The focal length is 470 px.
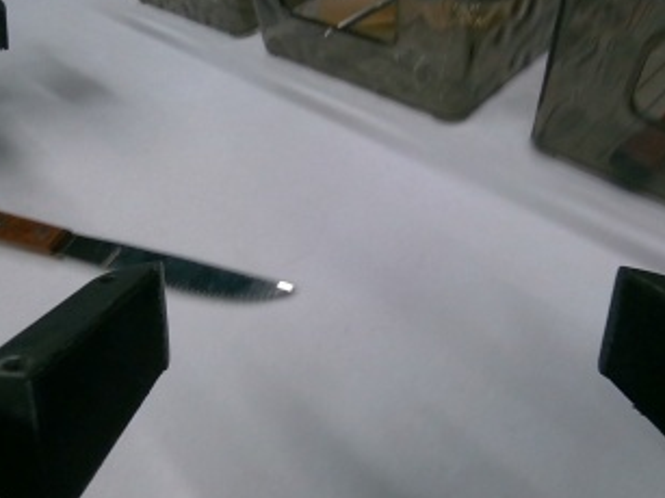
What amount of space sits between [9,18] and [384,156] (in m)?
0.41

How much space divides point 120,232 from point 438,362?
0.491 ft

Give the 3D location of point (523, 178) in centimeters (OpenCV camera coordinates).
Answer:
(7.9, -2.9, 19.5)

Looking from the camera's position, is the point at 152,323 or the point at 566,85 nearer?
the point at 152,323

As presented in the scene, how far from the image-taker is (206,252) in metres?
0.20

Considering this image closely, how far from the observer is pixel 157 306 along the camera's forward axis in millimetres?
85

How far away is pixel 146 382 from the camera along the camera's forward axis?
81 millimetres

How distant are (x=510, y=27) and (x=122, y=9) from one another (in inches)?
12.92

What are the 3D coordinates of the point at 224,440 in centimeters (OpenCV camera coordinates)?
(-3.3, 5.8, 14.3)

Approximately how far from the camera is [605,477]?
12.1 cm

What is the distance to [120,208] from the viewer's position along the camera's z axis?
0.22 metres

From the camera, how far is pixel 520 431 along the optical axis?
5.17 inches

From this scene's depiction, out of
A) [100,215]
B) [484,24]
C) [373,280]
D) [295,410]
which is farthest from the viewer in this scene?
[100,215]

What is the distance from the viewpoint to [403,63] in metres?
0.22

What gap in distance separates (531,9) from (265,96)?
0.470ft

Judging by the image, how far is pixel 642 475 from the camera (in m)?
0.12

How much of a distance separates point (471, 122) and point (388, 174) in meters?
0.05

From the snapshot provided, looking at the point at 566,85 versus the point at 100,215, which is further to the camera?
the point at 100,215

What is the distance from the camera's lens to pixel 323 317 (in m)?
0.17

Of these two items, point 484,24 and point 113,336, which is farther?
point 484,24

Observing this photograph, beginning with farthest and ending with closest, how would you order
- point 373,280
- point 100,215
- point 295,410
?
point 100,215
point 373,280
point 295,410

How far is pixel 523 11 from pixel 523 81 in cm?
3.5

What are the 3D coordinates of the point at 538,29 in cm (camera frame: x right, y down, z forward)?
(10.4, -11.1, 23.4)
